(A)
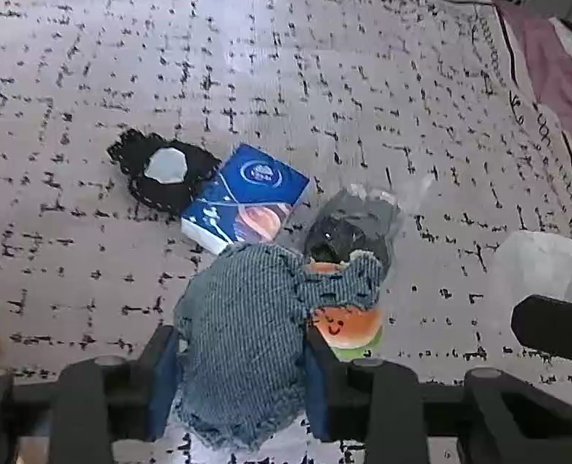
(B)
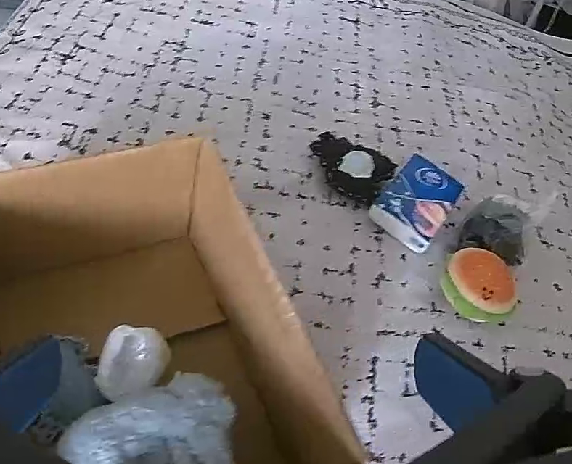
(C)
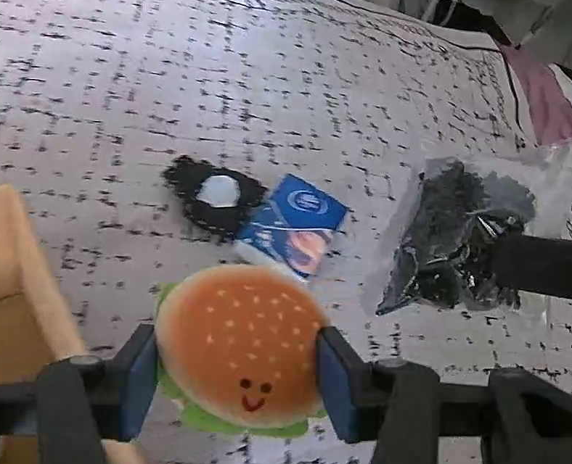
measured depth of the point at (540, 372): 37 cm
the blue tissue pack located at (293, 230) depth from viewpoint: 35 cm
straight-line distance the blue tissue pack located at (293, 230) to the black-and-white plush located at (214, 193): 6 cm
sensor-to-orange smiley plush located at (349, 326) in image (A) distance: 28 cm
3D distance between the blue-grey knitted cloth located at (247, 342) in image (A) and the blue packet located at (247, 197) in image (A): 19 cm
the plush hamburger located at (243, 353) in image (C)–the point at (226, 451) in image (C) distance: 17 cm
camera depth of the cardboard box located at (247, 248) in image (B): 28 cm
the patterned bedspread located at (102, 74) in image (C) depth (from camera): 45 cm
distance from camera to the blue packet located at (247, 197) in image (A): 32 cm
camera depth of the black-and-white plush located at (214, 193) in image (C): 36 cm
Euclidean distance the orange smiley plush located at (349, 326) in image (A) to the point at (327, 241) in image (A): 5 cm
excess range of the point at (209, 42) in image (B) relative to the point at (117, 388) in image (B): 26 cm
